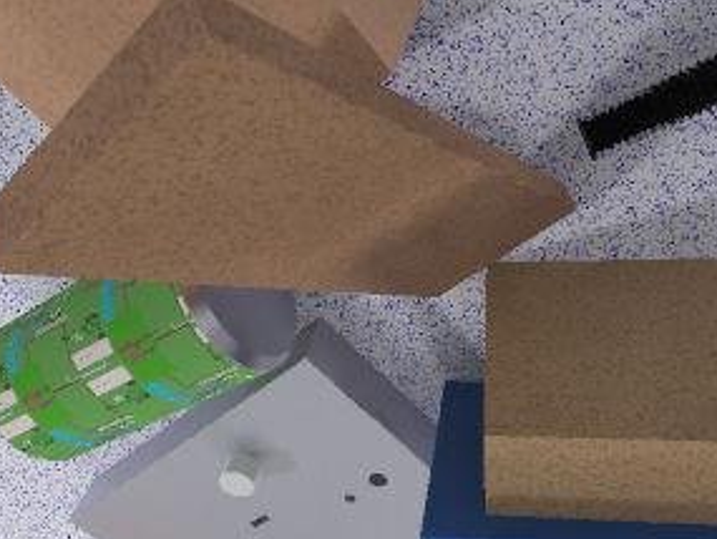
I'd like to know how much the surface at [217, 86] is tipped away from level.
approx. 49°

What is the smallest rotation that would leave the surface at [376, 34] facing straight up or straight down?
approx. 89°

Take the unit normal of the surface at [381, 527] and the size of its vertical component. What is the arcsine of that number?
approx. 90°

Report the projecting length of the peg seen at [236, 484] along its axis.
approx. 12 mm

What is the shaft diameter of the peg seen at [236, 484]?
approx. 16 mm

